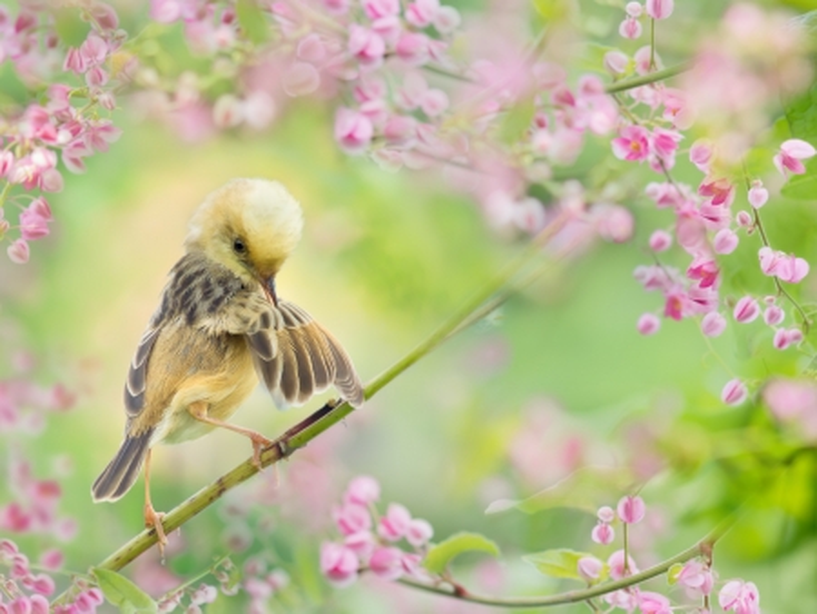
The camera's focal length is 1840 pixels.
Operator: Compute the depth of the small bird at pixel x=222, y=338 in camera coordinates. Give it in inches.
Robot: 20 inches
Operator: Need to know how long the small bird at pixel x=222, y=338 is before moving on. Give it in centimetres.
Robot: 10 centimetres
